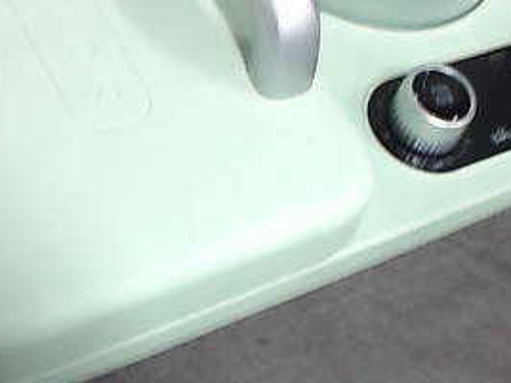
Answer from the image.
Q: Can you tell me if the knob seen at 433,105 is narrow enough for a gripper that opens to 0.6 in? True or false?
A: false
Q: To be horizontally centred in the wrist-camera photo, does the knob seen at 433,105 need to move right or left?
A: left
